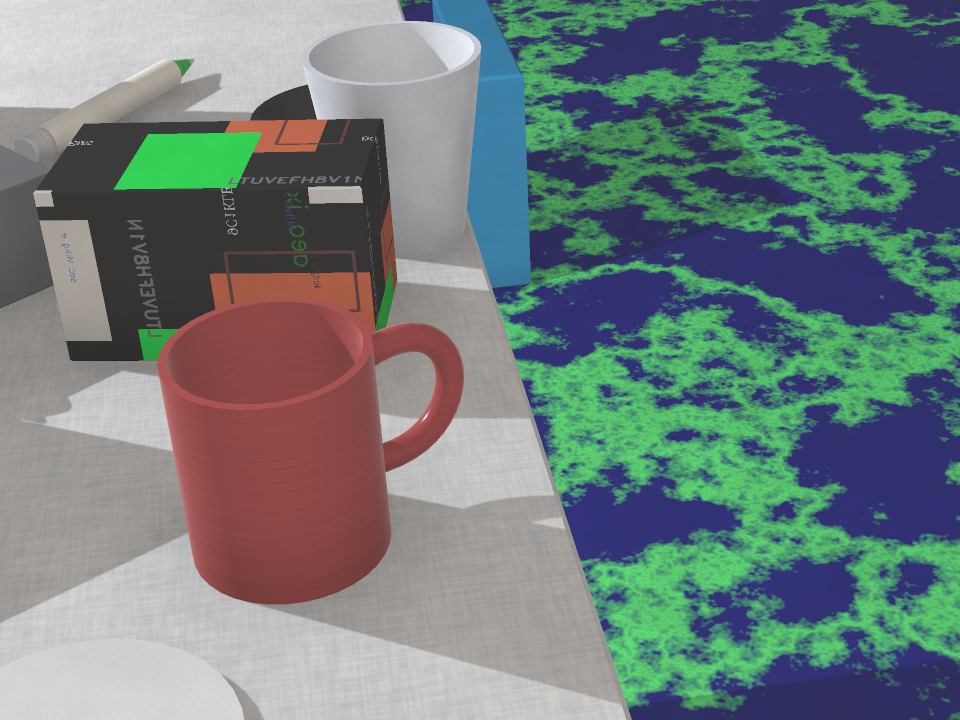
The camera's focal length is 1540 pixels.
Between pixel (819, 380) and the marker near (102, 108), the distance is 1.258 m.
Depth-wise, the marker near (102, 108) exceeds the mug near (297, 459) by 0.361 m.
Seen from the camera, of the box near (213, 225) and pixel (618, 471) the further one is pixel (618, 471).
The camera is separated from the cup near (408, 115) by 0.647 m.
